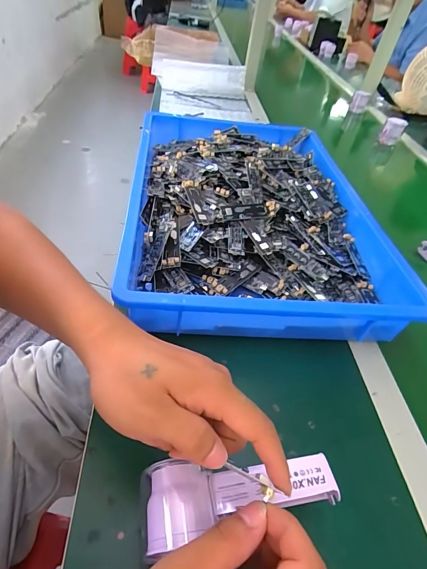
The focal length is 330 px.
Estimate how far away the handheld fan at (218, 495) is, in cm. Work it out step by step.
Edge pixels: (143, 527), (330, 466)
True size ≈ 15.2 cm
Size in the image = √((330 − 143)² + (527 − 466)²) = 197 px
Distance from the camera = focal length × true size / size in the image = 330 × 15.2 / 197 = 25.5 cm
